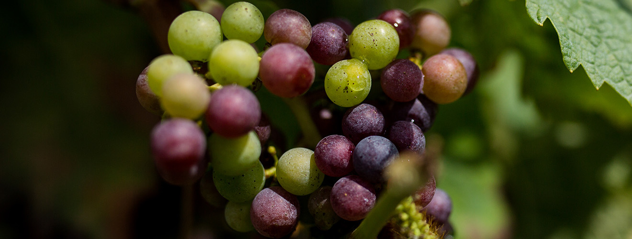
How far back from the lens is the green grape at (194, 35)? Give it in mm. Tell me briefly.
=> Estimated at 149mm.
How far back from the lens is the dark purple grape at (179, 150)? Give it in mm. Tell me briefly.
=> Estimated at 124mm.
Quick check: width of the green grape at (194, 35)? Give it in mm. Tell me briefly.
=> It's about 13mm across.
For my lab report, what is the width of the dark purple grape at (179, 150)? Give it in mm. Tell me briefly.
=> Roughly 14mm.
